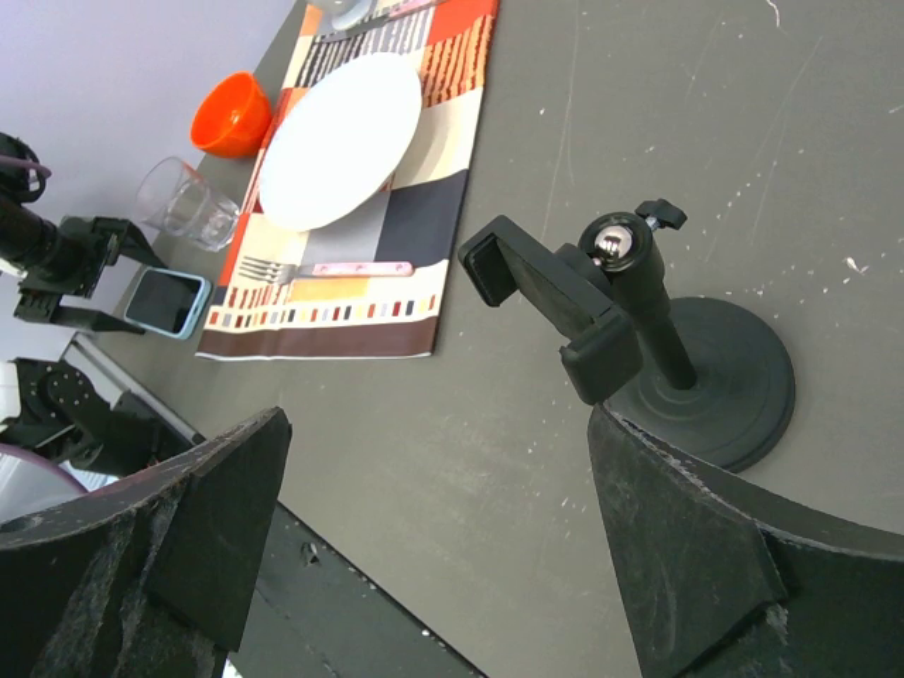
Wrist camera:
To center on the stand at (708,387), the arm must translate right.
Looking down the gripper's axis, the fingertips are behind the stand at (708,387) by 4.0 in.
